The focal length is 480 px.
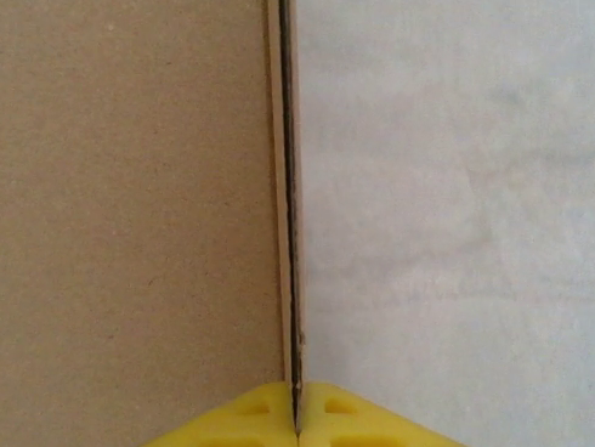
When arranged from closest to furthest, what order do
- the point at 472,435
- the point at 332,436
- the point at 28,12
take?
the point at 332,436 < the point at 28,12 < the point at 472,435

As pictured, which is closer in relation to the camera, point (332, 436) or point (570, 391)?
point (332, 436)

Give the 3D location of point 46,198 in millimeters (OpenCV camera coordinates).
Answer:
(-60, -6, 113)

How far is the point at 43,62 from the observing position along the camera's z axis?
4.19 inches

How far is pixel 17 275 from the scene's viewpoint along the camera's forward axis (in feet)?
0.385

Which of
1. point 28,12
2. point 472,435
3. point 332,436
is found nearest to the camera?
point 332,436

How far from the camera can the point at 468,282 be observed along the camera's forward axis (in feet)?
0.583

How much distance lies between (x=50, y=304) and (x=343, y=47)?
13.1cm

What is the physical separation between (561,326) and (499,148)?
7.1 cm

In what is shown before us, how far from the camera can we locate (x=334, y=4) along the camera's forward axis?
0.587 feet

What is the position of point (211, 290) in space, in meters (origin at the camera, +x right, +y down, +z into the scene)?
(-0.021, 0.017, 0.117)

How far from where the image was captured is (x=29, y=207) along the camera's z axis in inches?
4.46

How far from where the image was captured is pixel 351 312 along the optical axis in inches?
6.88

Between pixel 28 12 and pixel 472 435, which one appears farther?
pixel 472 435

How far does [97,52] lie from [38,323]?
69 mm

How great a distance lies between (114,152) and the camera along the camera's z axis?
11.0cm

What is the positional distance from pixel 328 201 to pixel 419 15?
0.079 metres

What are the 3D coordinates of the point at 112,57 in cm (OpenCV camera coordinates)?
(-4.1, -3.7, 10.6)

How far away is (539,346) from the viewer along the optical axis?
17.8 centimetres

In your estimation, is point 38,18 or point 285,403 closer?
point 285,403

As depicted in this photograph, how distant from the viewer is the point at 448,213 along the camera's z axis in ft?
0.585

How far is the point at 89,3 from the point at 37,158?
0.037 meters
